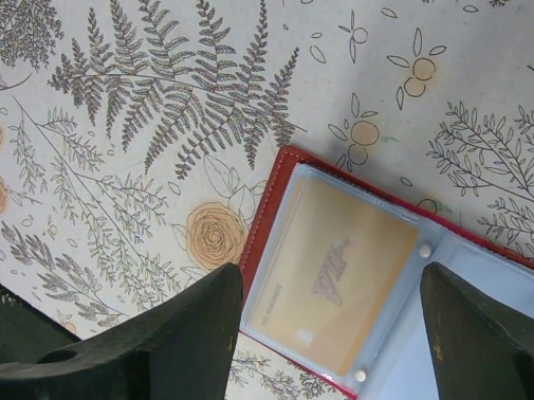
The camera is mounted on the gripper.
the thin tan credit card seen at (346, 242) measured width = 0.06 m
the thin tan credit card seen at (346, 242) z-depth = 0.21 m
